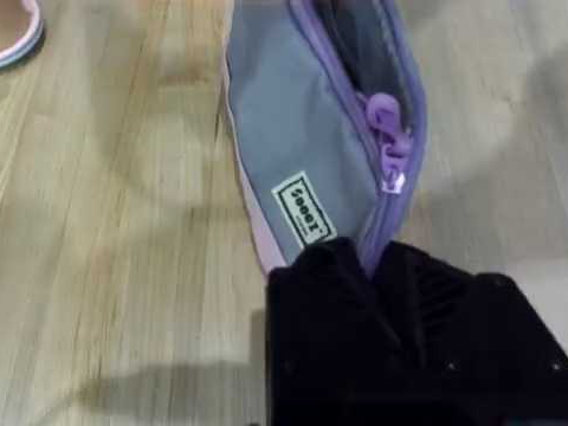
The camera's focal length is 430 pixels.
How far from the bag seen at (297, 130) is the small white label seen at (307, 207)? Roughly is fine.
roughly 4 cm

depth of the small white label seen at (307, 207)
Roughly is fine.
roughly 22 cm

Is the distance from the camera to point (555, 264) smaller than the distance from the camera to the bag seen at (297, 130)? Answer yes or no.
no

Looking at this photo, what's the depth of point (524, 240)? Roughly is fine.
roughly 28 cm

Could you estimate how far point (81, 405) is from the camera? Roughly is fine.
roughly 22 cm

